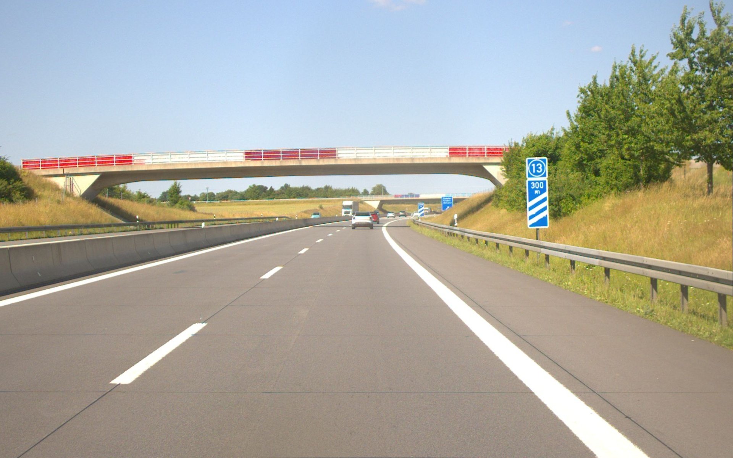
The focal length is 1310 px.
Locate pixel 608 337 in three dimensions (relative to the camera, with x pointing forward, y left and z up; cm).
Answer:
(1557, -291, -134)

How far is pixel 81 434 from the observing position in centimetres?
885

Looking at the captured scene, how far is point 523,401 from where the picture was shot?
10.4 metres

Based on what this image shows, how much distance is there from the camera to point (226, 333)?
15874mm

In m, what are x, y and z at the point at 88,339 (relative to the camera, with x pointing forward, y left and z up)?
(15.12, 3.18, -1.32)

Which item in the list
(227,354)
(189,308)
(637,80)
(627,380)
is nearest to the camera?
(627,380)

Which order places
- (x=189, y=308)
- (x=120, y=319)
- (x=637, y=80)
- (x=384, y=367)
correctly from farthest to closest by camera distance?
(x=637, y=80)
(x=189, y=308)
(x=120, y=319)
(x=384, y=367)

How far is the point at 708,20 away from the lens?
48849 mm

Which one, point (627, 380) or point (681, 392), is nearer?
point (681, 392)

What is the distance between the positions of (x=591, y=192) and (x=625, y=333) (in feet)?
168

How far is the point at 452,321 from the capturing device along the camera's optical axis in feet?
57.9

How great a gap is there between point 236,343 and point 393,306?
5.70 meters

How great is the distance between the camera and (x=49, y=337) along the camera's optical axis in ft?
50.6

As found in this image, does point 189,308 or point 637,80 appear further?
point 637,80

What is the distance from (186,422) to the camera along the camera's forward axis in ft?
30.9

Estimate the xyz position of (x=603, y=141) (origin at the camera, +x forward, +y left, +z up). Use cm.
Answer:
(6214, -1138, 392)

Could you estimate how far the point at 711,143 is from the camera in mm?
48935

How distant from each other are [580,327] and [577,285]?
930 centimetres

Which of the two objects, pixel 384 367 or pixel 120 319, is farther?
pixel 120 319

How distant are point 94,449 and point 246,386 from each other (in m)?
3.02

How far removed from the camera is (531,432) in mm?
8912

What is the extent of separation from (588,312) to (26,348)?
8584 millimetres

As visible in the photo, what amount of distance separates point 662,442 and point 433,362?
189 inches
